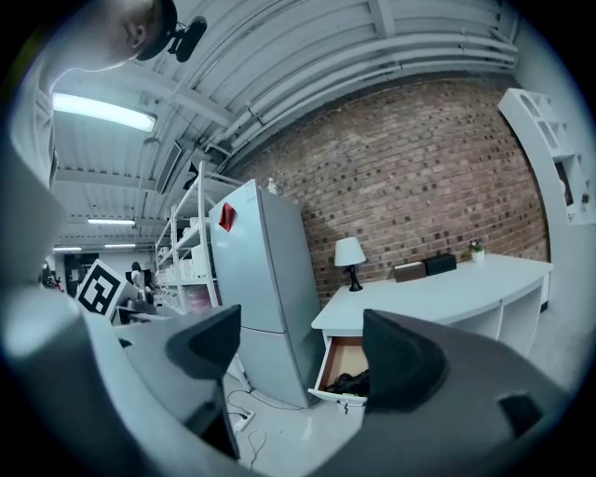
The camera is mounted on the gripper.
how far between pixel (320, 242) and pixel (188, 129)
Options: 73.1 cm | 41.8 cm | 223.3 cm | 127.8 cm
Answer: 223.3 cm
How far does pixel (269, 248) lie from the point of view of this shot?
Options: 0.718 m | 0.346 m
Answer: 0.718 m
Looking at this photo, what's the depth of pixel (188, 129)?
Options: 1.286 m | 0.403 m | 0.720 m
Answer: 1.286 m
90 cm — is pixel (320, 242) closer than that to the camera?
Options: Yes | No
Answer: No
